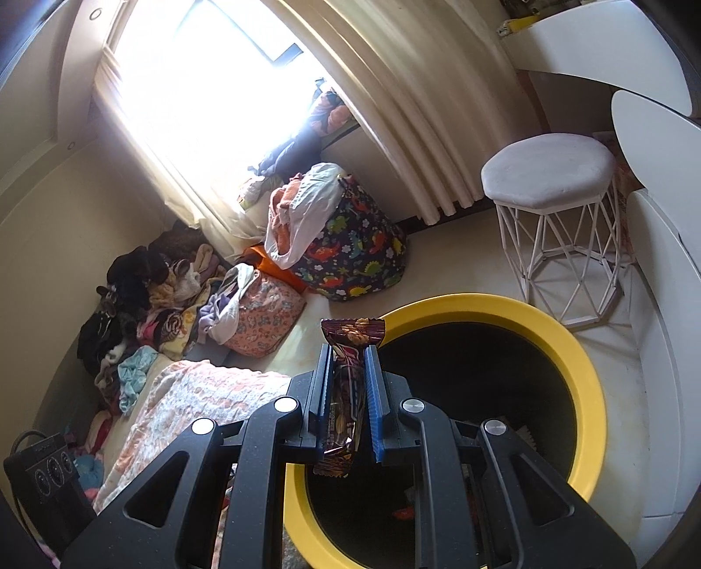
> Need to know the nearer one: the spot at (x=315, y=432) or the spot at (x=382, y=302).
the spot at (x=315, y=432)
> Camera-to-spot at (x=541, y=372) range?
17.4 centimetres
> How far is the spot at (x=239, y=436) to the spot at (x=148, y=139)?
204.0 centimetres
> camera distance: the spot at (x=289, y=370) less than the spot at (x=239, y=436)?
no
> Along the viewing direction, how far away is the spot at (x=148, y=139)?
122.3 centimetres
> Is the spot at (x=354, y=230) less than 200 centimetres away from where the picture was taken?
yes
